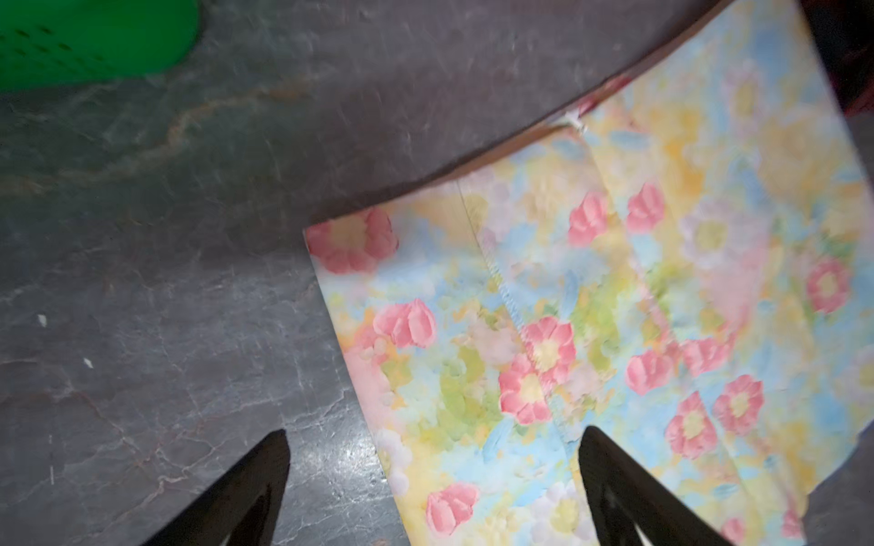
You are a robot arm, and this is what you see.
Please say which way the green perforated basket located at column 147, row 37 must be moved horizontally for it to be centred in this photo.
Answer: Right
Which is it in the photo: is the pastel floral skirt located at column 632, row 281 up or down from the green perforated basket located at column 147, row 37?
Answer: Down
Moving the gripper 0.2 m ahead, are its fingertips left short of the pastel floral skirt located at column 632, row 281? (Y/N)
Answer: N
